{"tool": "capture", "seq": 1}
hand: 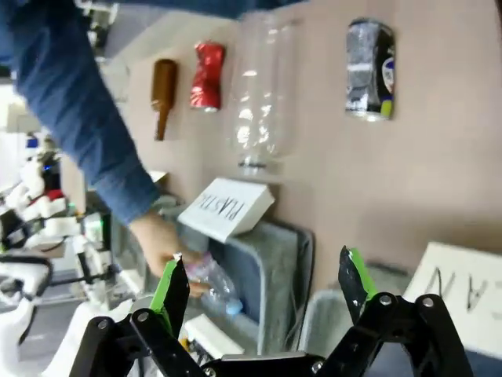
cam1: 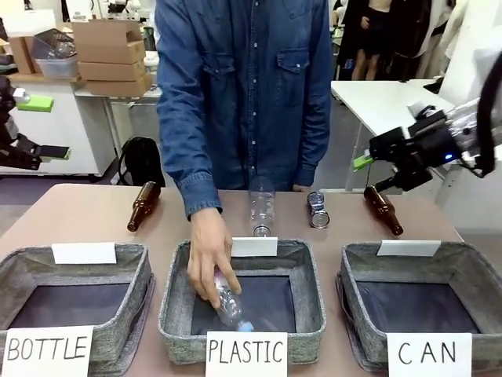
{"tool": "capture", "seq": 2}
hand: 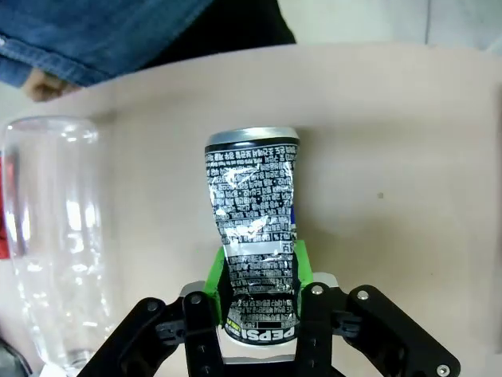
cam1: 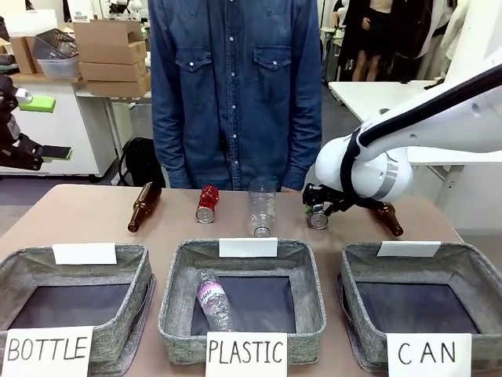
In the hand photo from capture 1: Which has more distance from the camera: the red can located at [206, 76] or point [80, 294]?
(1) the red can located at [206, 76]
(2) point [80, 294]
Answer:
2
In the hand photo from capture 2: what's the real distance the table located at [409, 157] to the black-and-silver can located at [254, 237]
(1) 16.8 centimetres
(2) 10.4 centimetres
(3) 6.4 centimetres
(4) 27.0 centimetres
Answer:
2
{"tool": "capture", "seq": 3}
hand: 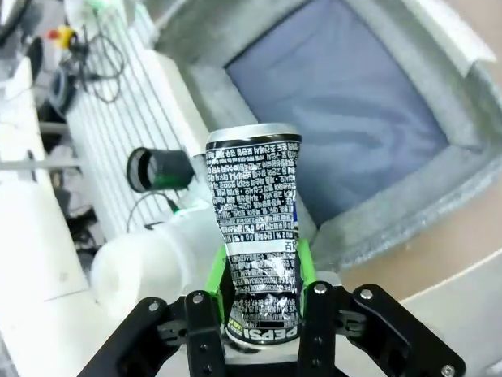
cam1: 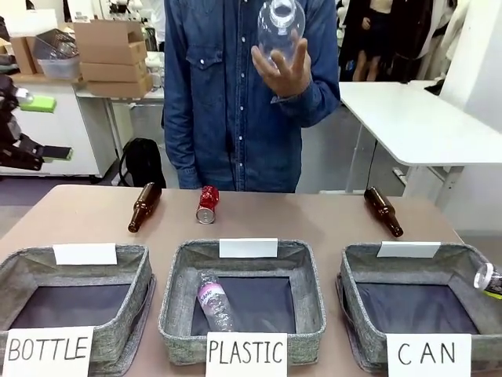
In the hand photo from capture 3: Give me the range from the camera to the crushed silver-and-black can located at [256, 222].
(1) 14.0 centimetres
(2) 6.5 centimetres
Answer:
1
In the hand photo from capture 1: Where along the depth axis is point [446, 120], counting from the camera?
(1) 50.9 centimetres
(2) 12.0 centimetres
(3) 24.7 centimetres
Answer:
3
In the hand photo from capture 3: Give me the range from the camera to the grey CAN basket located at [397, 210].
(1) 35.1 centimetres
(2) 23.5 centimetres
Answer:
2
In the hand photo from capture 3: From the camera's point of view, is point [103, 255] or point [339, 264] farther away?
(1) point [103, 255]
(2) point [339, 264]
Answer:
1
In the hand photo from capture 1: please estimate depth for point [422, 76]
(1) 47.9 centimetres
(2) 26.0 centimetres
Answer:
2
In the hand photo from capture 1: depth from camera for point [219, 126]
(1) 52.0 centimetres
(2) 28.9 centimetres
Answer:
1
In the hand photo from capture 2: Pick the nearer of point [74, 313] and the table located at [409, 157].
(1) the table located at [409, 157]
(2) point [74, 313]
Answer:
1
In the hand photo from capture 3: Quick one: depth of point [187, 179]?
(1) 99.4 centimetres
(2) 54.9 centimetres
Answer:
2
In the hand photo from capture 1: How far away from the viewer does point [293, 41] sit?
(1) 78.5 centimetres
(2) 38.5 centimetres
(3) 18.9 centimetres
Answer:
2
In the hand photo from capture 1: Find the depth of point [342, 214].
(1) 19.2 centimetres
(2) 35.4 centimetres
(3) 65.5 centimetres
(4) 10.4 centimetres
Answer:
2
